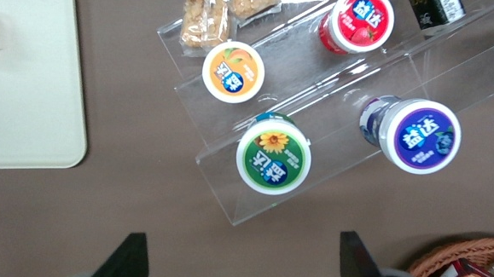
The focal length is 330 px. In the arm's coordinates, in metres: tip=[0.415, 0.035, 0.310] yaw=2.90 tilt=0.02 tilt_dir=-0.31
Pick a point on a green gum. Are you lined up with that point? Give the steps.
Green gum: at (273, 155)
Where the gripper would land: (257, 180)
Offset right in the picture ~ 0.012 m
Offset up in the picture ~ 0.018 m
Picture right, in the arm's axes = (cos(yaw), sin(yaw)) = (cos(2.90), sin(2.90)) = (-0.971, 0.239)
Picture up, in the arm's axes = (-sin(yaw), cos(yaw)) = (-0.239, -0.971)
Move = offset right * picture right + offset up * picture up = 0.012 * (-0.971, 0.239) + 0.018 * (-0.239, -0.971) = (-0.016, -0.015) m
Goal = tip + move = (0.415, 0.035) + (-0.016, -0.015) = (0.399, 0.020) m
Distance to move = sqrt((-0.016)**2 + (-0.015)**2) = 0.022 m
Lined up (within 0.02 m)? 0.022 >= 0.02, so no
